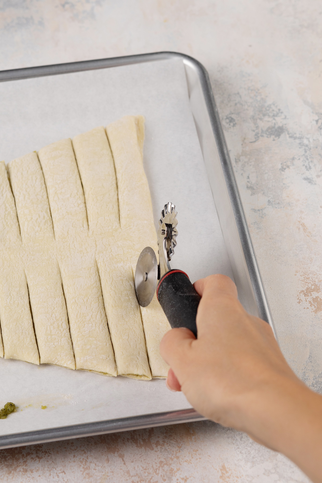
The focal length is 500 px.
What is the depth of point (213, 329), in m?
0.28
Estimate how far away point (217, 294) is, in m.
0.30
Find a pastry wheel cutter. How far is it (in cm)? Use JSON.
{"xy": [167, 277], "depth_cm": 35.9}
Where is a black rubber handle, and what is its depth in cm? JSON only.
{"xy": [178, 299], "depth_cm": 33.4}
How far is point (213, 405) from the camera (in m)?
0.26
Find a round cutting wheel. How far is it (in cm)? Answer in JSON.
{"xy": [146, 276], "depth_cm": 39.4}
